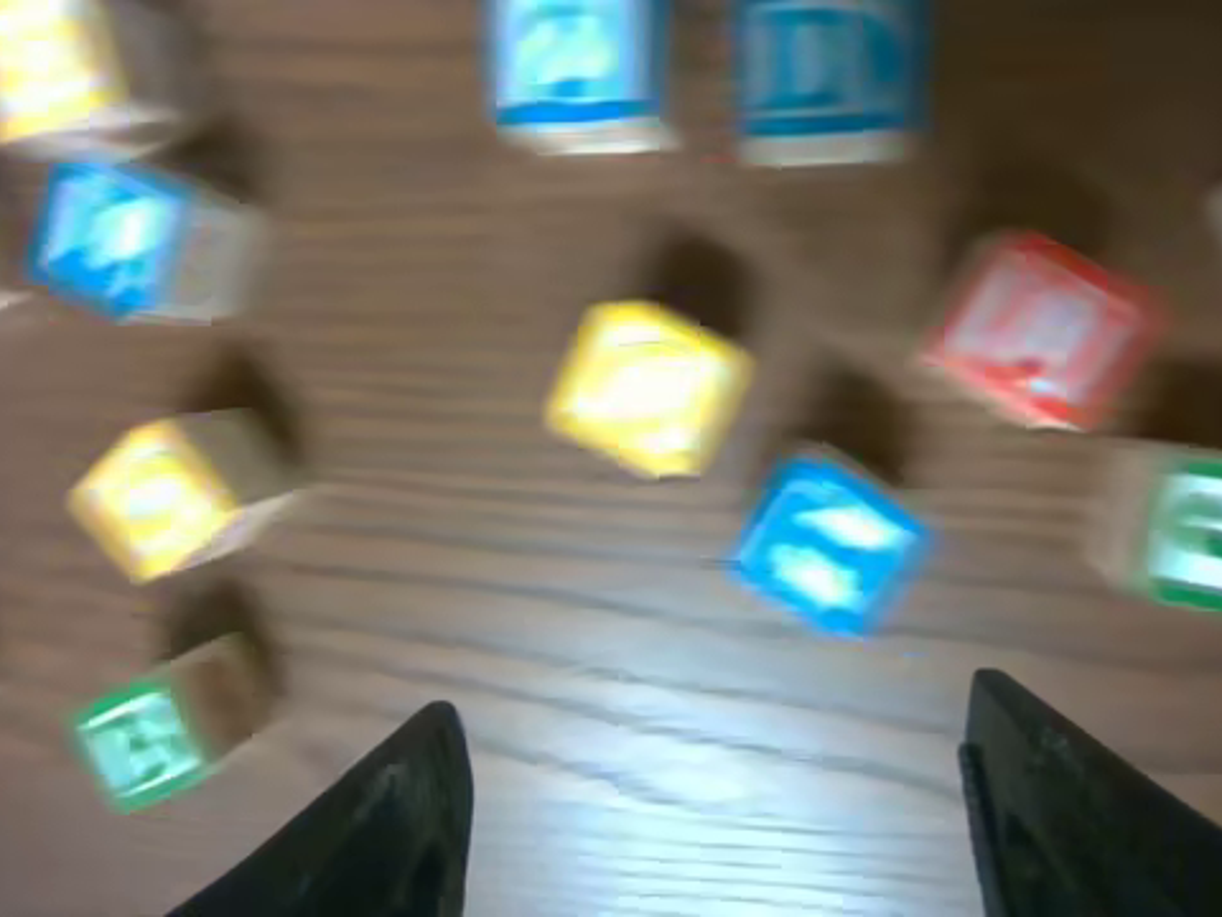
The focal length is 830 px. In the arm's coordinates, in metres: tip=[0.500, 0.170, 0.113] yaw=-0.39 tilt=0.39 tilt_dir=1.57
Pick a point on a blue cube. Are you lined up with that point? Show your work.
Blue cube: at (828, 541)
Where the gripper would land: (754, 587)
Error right in the image ≈ 0.015 m
Error up in the image ≈ 0.011 m
Image right, in the arm's axes = (cos(yaw), sin(yaw)) = (cos(-0.39), sin(-0.39)) = (0.925, -0.380)
Image up, in the arm's axes = (-sin(yaw), cos(yaw)) = (0.380, 0.925)
Move = error right × image right + error up × image up = 0.015 × (0.925, -0.380) + 0.011 × (0.380, 0.925) = (0.018, 0.004) m
Target = tip + move = (0.500, 0.170) + (0.018, 0.004) = (0.518, 0.174) m
Distance to move = √(0.018² + 0.004²) = 0.018 m
Lined up (within 0.02 m)? 0.018 < 0.02, so yes
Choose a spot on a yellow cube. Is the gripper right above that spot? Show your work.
Yellow cube: at (645, 390)
Where the gripper would land: (754, 587)
Error right in the image ≈ -0.024 m
Error up in the image ≈ 0.042 m
Image right, in the arm's axes = (cos(yaw), sin(yaw)) = (cos(-0.39), sin(-0.39)) = (0.925, -0.380)
Image up, in the arm's axes = (-sin(yaw), cos(yaw)) = (0.380, 0.925)
Move = error right × image right + error up × image up = -0.024 × (0.925, -0.380) + 0.042 × (0.380, 0.925) = (-0.006, 0.048) m
Target = tip + move = (0.500, 0.170) + (-0.006, 0.048) = (0.494, 0.218) m
Distance to move = √((-0.006)² + 0.048²) = 0.048 m
Lined up (within 0.02 m)? 0.048 ≥ 0.02, so no
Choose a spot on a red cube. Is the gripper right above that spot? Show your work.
Red cube: at (1037, 334)
Where the gripper would land: (754, 587)
Error right in the image ≈ 0.056 m
Error up in the image ≈ 0.053 m
Image right, in the arm's axes = (cos(yaw), sin(yaw)) = (cos(-0.39), sin(-0.39)) = (0.925, -0.380)
Image up, in the arm's axes = (-sin(yaw), cos(yaw)) = (0.380, 0.925)
Move = error right × image right + error up × image up = 0.056 × (0.925, -0.380) + 0.053 × (0.380, 0.925) = (0.072, 0.028) m
Target = tip + move = (0.500, 0.170) + (0.072, 0.028) = (0.572, 0.198) m
Distance to move = √(0.072² + 0.028²) = 0.077 m
Lined up (within 0.02 m)? 0.077 ≥ 0.02, so no
